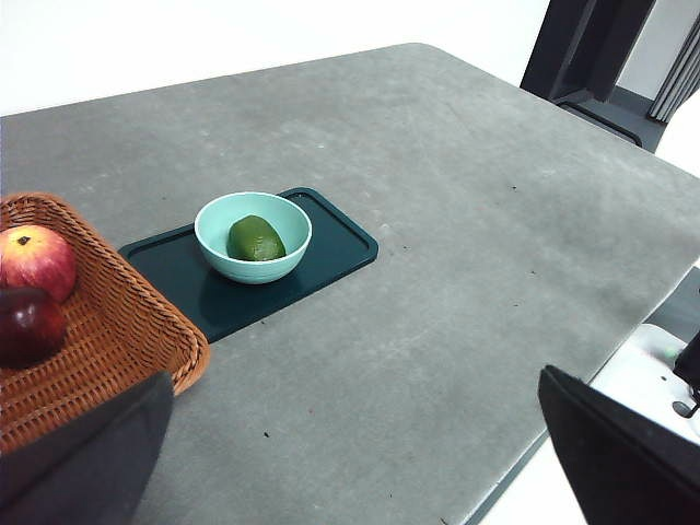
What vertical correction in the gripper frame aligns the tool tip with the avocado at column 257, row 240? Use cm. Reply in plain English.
Shift 9 centimeters down.

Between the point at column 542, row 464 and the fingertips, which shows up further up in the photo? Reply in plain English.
In the photo, the fingertips appear further up.

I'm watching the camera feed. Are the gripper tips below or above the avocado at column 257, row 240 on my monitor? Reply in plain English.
The gripper tips appear below the avocado at column 257, row 240 in the photo.

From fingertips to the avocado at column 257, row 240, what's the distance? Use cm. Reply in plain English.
43 centimeters, roughly.

